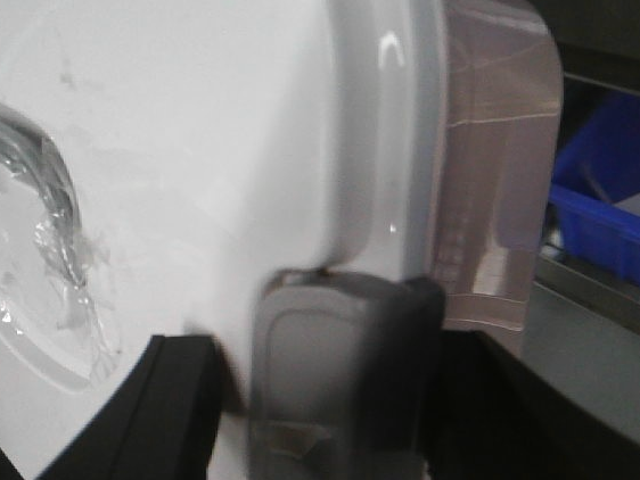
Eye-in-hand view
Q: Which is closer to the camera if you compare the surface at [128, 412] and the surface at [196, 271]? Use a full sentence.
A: Comparing the surface at [128, 412] and the surface at [196, 271], the smaller distance from the camera belongs to the surface at [128, 412].
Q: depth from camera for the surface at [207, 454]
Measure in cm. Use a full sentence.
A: The surface at [207, 454] appears at a camera distance of 9.8 cm.
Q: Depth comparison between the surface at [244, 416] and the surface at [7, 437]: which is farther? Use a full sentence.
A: When the surface at [244, 416] and the surface at [7, 437] are compared by camera distance, the farther is the surface at [7, 437].
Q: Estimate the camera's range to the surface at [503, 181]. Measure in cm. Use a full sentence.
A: The depth of the surface at [503, 181] is 11.3 cm.
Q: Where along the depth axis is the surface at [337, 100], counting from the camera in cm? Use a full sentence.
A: Looking through the camera, the surface at [337, 100] is about 8.4 cm away.
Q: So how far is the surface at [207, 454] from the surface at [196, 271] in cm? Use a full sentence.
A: The straight-line distance between the surface at [207, 454] and the surface at [196, 271] is 3.6 cm.
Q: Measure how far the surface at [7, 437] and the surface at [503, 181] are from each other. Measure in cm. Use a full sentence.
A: The actual distance between the surface at [7, 437] and the surface at [503, 181] is close to 23.1 cm.
